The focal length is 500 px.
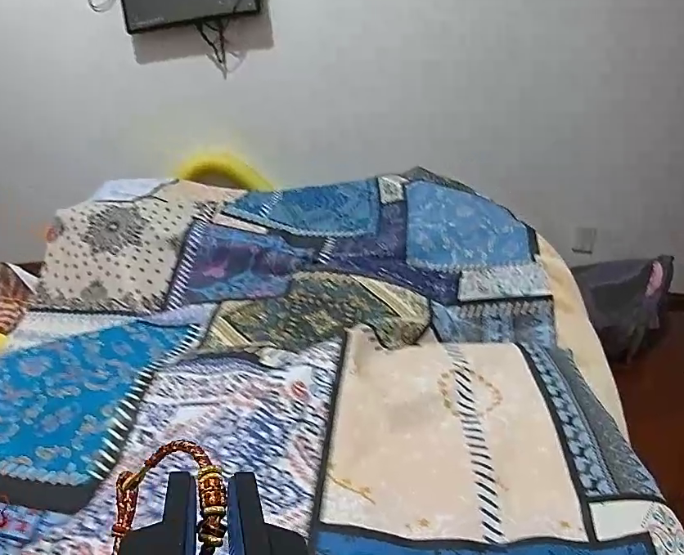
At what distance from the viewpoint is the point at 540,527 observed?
0.256 m

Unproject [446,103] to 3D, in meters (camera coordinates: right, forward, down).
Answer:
(0.338, 1.462, -0.528)

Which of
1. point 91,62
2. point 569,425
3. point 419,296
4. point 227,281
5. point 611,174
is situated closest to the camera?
point 569,425

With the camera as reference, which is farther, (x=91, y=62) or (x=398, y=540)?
(x=91, y=62)

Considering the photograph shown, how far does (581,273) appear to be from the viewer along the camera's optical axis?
5.037 feet

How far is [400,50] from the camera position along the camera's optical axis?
54.73 inches

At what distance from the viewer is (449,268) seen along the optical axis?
69.4cm

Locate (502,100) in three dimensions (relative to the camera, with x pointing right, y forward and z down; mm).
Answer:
(520, 1453, -549)

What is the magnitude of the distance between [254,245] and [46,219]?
123.3 centimetres

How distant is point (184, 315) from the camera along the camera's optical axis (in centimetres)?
55.3

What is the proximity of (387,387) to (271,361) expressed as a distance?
113mm

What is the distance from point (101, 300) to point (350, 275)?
340mm

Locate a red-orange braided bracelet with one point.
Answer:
[209, 507]

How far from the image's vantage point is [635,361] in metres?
1.443

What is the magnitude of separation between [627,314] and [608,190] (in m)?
0.432

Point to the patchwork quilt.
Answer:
(447, 396)

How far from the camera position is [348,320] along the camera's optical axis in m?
0.538

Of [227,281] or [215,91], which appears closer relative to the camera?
[227,281]

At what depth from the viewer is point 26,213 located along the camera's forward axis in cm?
156.1
